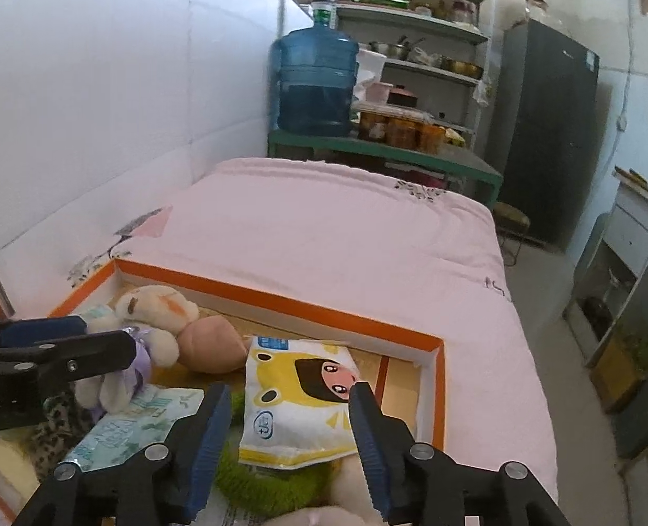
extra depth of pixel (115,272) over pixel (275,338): 1.6 inches.
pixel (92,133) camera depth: 12.6 inches.
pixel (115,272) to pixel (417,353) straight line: 10.9 inches.
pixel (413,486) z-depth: 2.5 inches.
